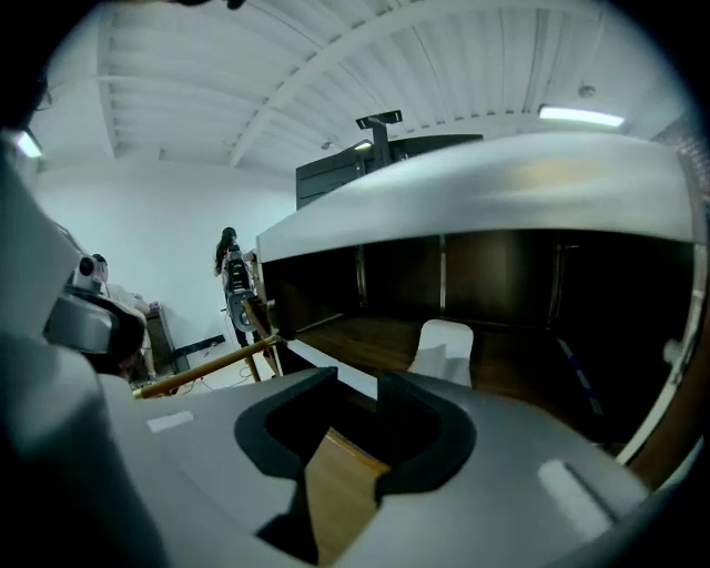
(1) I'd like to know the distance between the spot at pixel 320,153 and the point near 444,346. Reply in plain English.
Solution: ~3138 millimeters
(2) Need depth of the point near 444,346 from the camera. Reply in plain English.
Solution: Roughly 269 millimeters from the viewpoint.
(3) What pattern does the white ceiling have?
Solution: Ridged, with parallel lines
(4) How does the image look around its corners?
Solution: The corners are dark, as the wide fisheye view fades to black there.
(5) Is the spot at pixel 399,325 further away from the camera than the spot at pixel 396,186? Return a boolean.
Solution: true
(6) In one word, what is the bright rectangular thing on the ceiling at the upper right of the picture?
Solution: Light
